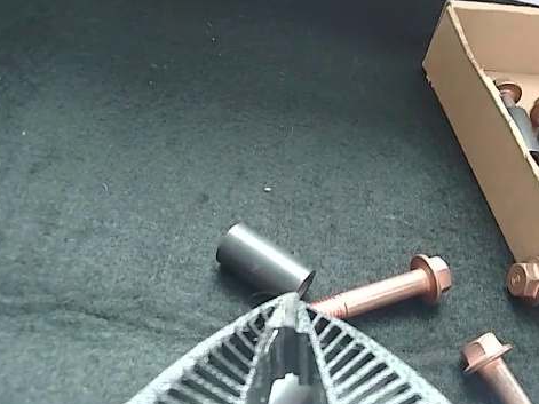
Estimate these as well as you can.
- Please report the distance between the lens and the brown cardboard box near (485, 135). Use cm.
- 24.7 centimetres
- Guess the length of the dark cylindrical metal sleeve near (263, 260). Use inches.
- 1.3 inches
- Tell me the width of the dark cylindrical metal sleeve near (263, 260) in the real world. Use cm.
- 1.7 centimetres
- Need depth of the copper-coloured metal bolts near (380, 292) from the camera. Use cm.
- 18.8 centimetres
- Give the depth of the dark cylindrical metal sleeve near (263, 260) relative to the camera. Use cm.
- 17.9 centimetres
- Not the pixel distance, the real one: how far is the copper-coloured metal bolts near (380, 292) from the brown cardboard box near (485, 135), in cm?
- 10.4 centimetres
